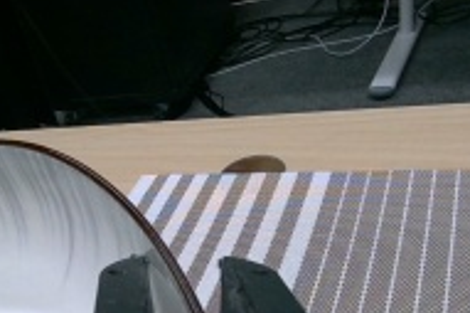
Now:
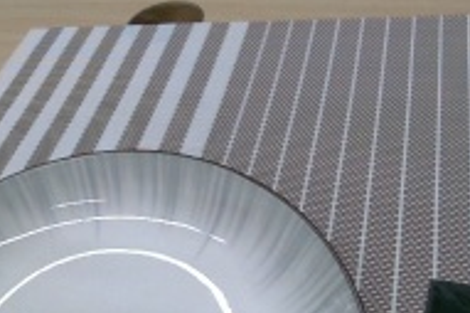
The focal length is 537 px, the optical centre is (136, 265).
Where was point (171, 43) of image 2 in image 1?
[262, 189]
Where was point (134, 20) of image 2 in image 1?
[227, 170]
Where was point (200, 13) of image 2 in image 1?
[282, 165]
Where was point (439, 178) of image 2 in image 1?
out of view
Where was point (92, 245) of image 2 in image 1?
out of view
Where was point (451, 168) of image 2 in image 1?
out of view
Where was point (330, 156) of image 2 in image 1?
[408, 295]
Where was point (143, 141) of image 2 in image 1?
hidden
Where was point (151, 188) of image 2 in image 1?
out of view
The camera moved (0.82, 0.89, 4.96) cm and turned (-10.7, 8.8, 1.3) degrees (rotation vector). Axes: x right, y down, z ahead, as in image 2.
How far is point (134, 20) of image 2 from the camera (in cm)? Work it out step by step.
In image 1: (227, 170)
Lens distortion: small
Corrected for the turn = (227, 170) rotated by (10.7, -8.8, -1.3) degrees = (143, 63)
Disparity in y = 63 - 20 = 43 px
Pixels from centre = 63 - 265 = -202 px
Depth = (focal length · move down - pixels from centre · move ahead) / disparity = (537 · 0.89 - (-202) · 4.96) / 43 = (477.93 - (-1001.92)) / 43 = 1479.85 / 43 = 34.4 cm
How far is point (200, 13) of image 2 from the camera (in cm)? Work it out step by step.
In image 1: (282, 165)
Lens distortion: small
Corrected for the turn = (282, 165) rotated by (10.7, -8.8, -1.3) degrees = (198, 58)
Disparity in y = 58 - 13 = 45 px
Pixels from centre = 58 - 265 = -207 px
Depth = (focal length · move down - pixels from centre · move ahead) / disparity = (537 · 0.89 - (-207) · 4.96) / 45 = (477.93 - (-1026.72)) / 45 = 1504.65 / 45 = 33.4 cm
